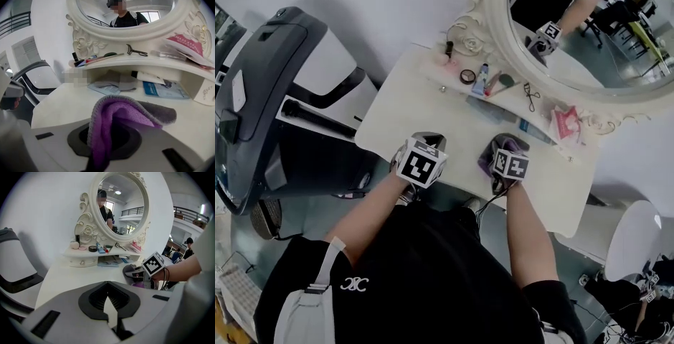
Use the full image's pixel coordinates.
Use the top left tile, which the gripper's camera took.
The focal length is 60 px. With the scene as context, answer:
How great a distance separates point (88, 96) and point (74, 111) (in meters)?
0.067

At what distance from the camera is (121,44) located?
188mm

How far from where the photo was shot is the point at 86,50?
26.5cm

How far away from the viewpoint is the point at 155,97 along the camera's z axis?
0.124 meters

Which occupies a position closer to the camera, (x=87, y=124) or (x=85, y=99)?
(x=87, y=124)

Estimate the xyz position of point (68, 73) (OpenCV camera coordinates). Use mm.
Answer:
(-185, -63, 239)

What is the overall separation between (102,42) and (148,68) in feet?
0.700

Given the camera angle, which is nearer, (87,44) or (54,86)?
(87,44)

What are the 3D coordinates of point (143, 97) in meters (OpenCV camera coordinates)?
(0.094, 0.030, 0.136)

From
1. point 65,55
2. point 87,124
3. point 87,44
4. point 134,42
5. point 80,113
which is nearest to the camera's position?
point 87,124

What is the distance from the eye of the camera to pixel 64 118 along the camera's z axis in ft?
0.418

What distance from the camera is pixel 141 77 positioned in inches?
7.22

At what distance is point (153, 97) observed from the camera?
126 mm

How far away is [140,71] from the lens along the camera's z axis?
193mm

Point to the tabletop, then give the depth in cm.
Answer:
(62, 102), 19.1 cm

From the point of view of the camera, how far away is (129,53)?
0.182 meters

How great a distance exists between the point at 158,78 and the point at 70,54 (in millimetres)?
571
